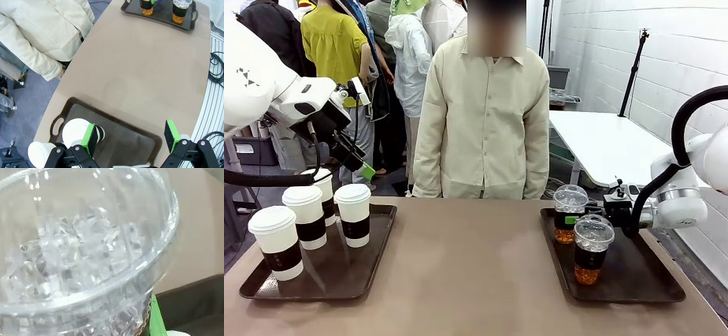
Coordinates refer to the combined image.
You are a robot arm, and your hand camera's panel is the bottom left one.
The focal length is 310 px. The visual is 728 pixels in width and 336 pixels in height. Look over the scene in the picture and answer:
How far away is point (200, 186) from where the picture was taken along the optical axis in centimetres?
41.8

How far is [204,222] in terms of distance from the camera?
351 mm

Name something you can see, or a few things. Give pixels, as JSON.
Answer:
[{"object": "iced coffee", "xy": [58, 246]}]

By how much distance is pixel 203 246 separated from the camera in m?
0.319

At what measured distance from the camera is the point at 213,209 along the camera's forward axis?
36.9 cm

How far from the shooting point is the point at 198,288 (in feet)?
0.779

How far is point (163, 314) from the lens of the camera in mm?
236

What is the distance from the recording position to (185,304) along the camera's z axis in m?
0.238

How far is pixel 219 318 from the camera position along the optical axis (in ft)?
0.785
